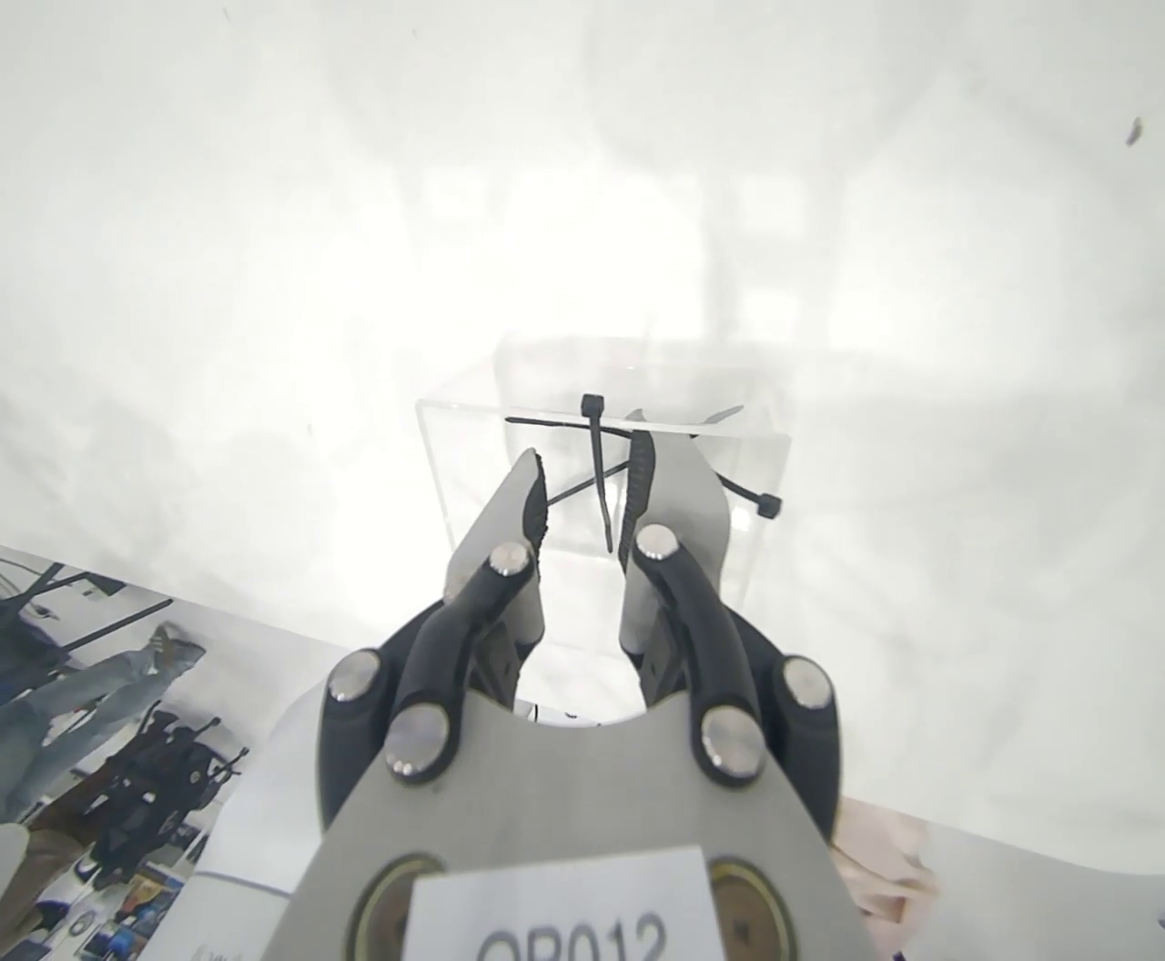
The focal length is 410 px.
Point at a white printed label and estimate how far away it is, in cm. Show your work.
Position in the image: (562, 912)
Edges: (410, 903), (712, 903)
Span in pixels = 712 - 410 = 302 px
Real span ≈ 3.5 cm
Distance = focal length * real span / span in pixels = 410 * 3.5 / 302 = 4.8 cm
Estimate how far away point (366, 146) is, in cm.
11.2
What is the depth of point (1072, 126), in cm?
8.1
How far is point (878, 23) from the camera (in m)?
0.08
